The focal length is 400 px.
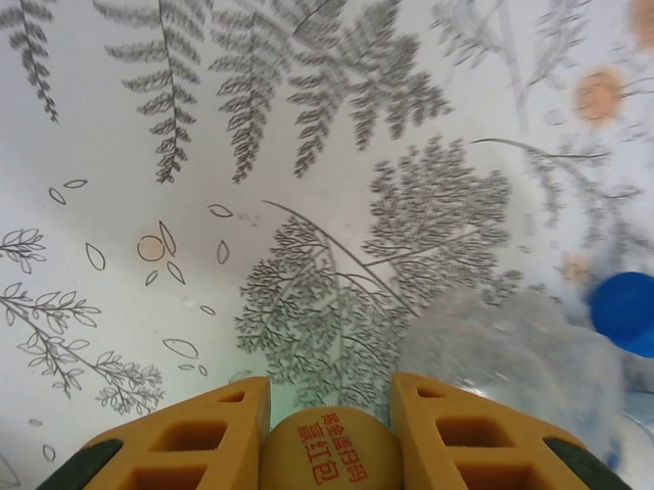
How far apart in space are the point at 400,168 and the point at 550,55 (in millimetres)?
67

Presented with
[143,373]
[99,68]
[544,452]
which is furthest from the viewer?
[143,373]

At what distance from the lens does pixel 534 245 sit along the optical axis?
155 millimetres

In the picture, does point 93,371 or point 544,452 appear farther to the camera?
point 93,371

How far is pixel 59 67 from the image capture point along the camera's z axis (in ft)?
0.31

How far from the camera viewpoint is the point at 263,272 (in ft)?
0.41

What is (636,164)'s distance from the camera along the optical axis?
16.1 cm

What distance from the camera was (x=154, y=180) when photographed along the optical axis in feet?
0.35

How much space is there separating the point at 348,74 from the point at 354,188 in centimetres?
3.4

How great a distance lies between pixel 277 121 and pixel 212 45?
0.083 feet

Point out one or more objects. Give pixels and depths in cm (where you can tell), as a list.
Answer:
- yellow cap (327,454): 7.4 cm
- blue-capped clear bottle (511,368)

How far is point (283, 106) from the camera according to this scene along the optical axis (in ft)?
0.37

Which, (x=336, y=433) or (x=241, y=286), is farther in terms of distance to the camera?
(x=241, y=286)

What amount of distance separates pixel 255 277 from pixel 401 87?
73 mm

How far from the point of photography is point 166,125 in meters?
0.10

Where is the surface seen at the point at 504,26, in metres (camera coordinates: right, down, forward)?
(0.059, -0.071, 0.128)

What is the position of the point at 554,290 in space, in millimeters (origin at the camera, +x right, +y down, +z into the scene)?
(95, 19, 165)

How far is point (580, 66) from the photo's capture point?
0.14 metres
